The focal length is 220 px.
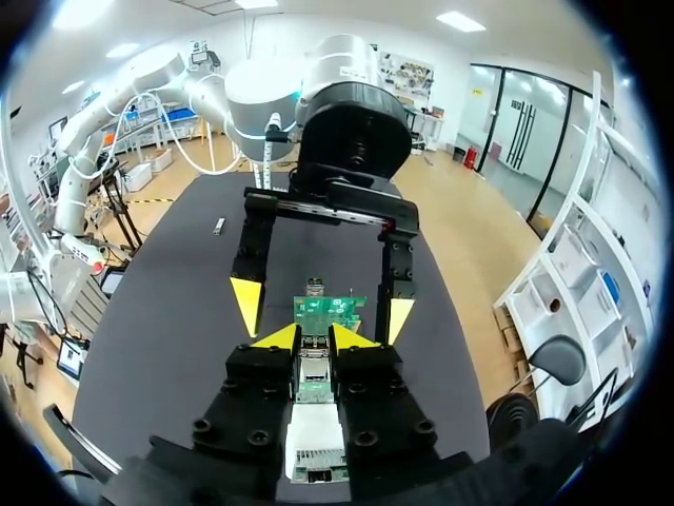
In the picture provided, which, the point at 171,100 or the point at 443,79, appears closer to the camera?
the point at 171,100

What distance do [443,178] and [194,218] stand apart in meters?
3.171

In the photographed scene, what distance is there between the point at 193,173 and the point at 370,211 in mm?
2923

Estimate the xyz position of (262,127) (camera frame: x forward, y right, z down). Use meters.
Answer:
(0.252, -0.078, -0.155)

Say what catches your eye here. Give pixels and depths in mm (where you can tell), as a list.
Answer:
- module (313, 373)
- green card (329, 310): 199 mm

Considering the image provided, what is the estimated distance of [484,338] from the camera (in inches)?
40.48

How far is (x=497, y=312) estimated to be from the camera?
1137 millimetres

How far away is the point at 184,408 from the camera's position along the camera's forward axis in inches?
7.69

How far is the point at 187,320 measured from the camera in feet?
0.982

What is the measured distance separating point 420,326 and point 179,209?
2.085 feet

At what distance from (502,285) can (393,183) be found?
149.3 cm

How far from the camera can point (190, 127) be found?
130.44 inches

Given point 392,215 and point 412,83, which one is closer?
point 392,215

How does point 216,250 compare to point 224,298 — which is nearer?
point 224,298

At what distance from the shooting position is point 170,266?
37.6cm

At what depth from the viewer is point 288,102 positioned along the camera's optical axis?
0.222 meters

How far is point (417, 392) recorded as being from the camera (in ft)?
0.797

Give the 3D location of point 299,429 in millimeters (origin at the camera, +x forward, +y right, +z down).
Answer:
(199, -28, 221)
